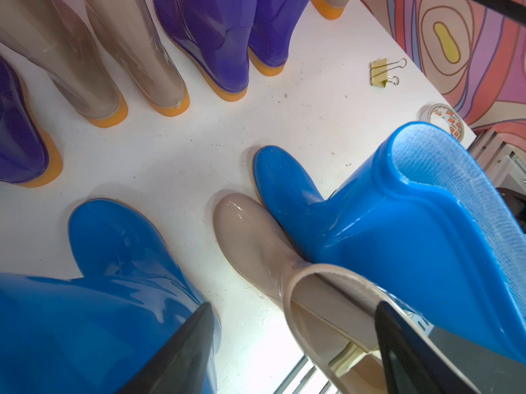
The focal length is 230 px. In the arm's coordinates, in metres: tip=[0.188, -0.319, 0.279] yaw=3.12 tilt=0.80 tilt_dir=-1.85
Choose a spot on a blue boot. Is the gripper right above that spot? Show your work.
Blue boot: pixel (427, 219)
Going straight down, the gripper lands at: (251, 279)
Offset right in the picture ≈ 0.090 m
Offset up in the picture ≈ 0.044 m
Picture right, in the arm's axes = (cos(yaw), sin(yaw)) = (cos(3.12), sin(3.12)) = (-1.000, 0.022)
Picture up, in the arm's axes = (-sin(yaw), cos(yaw)) = (-0.022, -1.000)
Move = offset right × picture right + offset up × picture up = 0.090 × (-1.000, 0.022) + 0.044 × (-0.022, -1.000) = (-0.091, -0.042) m
New position = tip + move = (0.188, -0.319) + (-0.091, -0.042) = (0.097, -0.361) m
Distance to move = √((-0.091)² + (-0.042)²) = 0.100 m
Lined up (within 0.02 m)? 0.100 ≥ 0.02, so no
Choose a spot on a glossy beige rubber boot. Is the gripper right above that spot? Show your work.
Glossy beige rubber boot: pixel (24, 17)
Going straight down, the gripper lands at: (251, 279)
Offset right in the picture ≈ -0.199 m
Offset up in the picture ≈ 0.196 m
Picture right, in the arm's axes = (cos(yaw), sin(yaw)) = (cos(3.12), sin(3.12)) = (-1.000, 0.022)
Picture up, in the arm's axes = (-sin(yaw), cos(yaw)) = (-0.022, -1.000)
Move = offset right × picture right + offset up × picture up = -0.199 × (-1.000, 0.022) + 0.196 × (-0.022, -1.000) = (0.195, -0.200) m
New position = tip + move = (0.188, -0.319) + (0.195, -0.200) = (0.383, -0.519) m
Distance to move = √(0.195² + (-0.200)²) = 0.279 m
Lined up (within 0.02 m)? 0.279 ≥ 0.02, so no
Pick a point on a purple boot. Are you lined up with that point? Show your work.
Purple boot: pixel (24, 168)
Going straight down, the gripper lands at: (251, 279)
Offset right in the picture ≈ -0.273 m
Offset up in the picture ≈ 0.121 m
Picture right, in the arm's axes = (cos(yaw), sin(yaw)) = (cos(3.12), sin(3.12)) = (-1.000, 0.022)
Picture up, in the arm's axes = (-sin(yaw), cos(yaw)) = (-0.022, -1.000)
Move = offset right × picture right + offset up × picture up = -0.273 × (-1.000, 0.022) + 0.121 × (-0.022, -1.000) = (0.270, -0.127) m
New position = tip + move = (0.188, -0.319) + (0.270, -0.127) = (0.458, -0.446) m
Distance to move = √(0.270² + (-0.127)²) = 0.298 m
Lined up (within 0.02 m)? 0.298 ≥ 0.02, so no
